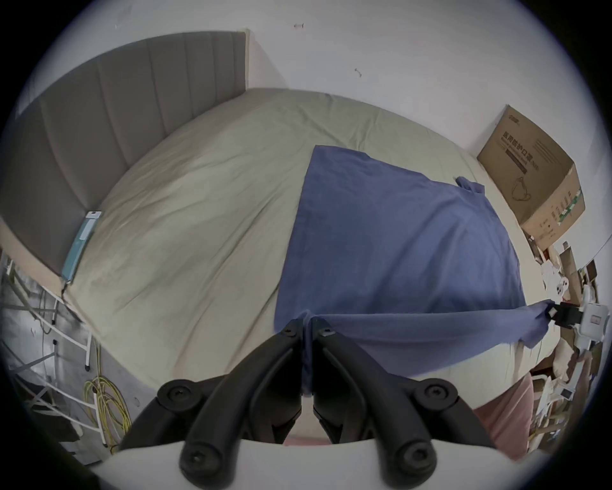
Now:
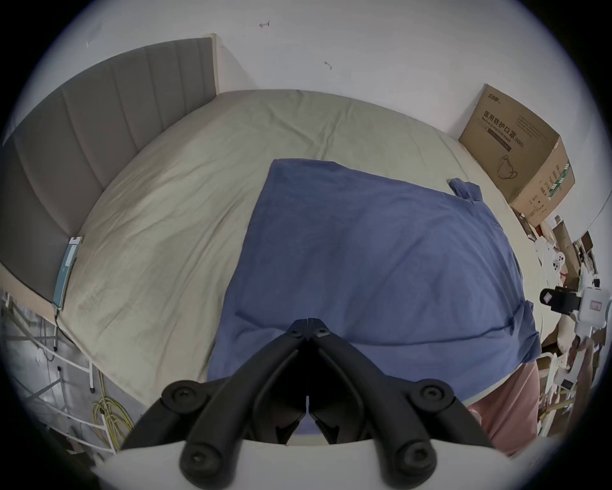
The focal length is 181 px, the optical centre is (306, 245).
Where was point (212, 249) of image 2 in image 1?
[251, 237]
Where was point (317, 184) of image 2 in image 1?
[352, 188]
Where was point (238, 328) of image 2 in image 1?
[276, 316]
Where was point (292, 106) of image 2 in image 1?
[323, 109]
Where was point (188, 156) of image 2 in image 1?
[223, 145]
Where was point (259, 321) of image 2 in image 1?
[298, 310]
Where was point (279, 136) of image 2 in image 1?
[314, 137]
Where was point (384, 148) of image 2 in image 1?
[411, 160]
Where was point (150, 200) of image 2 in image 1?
[182, 183]
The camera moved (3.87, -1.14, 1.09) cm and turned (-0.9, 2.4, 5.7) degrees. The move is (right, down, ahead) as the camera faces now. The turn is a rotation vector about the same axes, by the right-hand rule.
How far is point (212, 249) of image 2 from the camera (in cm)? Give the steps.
Same point in image 1: (251, 237)
Lens distortion: too large to triangulate
Estimated depth ≈ 20.9 cm
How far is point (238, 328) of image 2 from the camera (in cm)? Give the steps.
Same point in image 1: (276, 316)
Lens distortion: too large to triangulate
Estimated depth ≈ 16.5 cm
